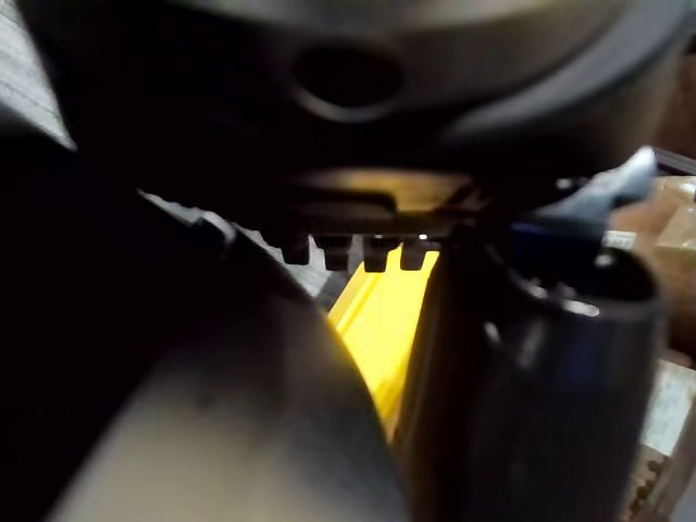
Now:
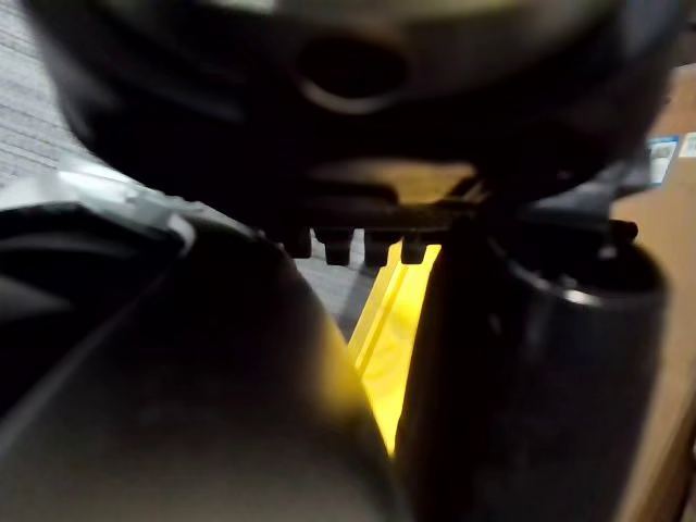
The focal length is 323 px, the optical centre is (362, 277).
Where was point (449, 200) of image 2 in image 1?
[447, 208]
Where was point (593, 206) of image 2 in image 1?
on the gripper
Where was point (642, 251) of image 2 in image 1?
on the gripper
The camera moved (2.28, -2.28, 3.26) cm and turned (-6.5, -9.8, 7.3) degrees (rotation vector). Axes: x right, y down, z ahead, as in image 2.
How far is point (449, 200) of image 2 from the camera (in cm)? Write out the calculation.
In image 1: (447, 208)
Lens distortion: small
Without the rotation = (447, 208) rotated by (6.5, 9.8, -7.3) degrees = (500, 148)
Shift in y = 148 − 200 = -52 px
Pixels from centre = 148 − 277 = -129 px
Depth = (focal length × move down − pixels from centre × move ahead) ÷ shift = (323 × (-2.28) − (-129) × 3.26) ÷ (-52) = (-736.44 − (-420.54)) ÷ (-52) = -315.9 ÷ (-52) = 6.1 cm
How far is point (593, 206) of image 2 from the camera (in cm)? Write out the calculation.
In image 1: it moves with the camera, so can't triangulate
Depth ≈ 5.7 cm
